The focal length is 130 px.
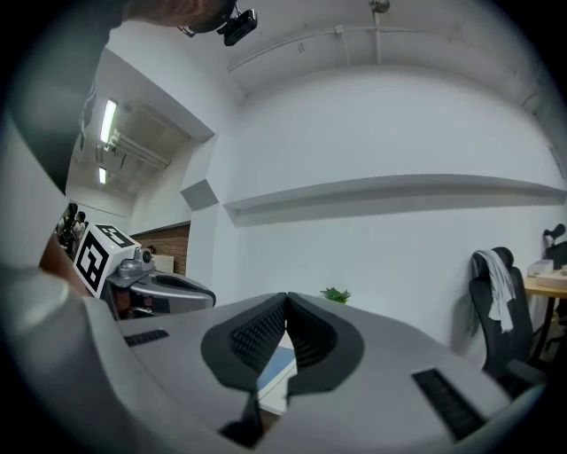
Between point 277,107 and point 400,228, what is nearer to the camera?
point 400,228

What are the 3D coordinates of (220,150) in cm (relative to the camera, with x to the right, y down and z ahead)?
(-58.0, -68.0, 105.1)

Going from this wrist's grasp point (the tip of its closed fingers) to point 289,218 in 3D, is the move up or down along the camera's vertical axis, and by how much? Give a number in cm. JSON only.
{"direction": "up", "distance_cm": 10.1}

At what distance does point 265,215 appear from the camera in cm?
101.9

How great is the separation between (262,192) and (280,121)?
0.705 m

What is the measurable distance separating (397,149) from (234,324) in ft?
3.285

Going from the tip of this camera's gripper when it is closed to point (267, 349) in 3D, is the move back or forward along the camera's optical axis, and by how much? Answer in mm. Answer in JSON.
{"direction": "back", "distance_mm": 34}

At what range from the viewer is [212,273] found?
0.861 meters

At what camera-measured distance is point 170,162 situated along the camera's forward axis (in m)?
2.357

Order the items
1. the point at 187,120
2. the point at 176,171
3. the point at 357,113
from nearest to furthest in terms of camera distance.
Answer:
the point at 357,113 < the point at 187,120 < the point at 176,171

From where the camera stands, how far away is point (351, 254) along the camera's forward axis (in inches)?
28.09

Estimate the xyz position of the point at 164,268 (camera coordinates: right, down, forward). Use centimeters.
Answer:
(-153.9, 54.8, 133.3)

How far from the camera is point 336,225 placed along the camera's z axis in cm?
78.7

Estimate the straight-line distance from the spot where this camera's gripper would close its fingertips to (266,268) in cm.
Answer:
85.2

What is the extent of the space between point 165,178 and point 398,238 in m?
3.682

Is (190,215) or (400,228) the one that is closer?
(400,228)

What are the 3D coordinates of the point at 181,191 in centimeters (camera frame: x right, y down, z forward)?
(-97.2, -31.6, 106.0)

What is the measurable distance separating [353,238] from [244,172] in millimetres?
926

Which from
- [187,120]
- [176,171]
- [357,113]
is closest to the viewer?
[357,113]

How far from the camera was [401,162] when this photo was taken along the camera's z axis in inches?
22.19

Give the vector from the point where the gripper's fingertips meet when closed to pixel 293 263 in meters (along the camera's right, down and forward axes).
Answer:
(0.067, 0.194, 0.735)

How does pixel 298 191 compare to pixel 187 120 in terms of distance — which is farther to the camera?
pixel 187 120

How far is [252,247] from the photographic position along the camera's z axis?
1.001 metres

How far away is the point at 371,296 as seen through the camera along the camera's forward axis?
0.612 metres

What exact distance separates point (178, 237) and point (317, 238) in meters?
1.869

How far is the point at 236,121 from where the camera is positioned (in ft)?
4.362

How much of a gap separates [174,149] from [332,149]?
3.997 m
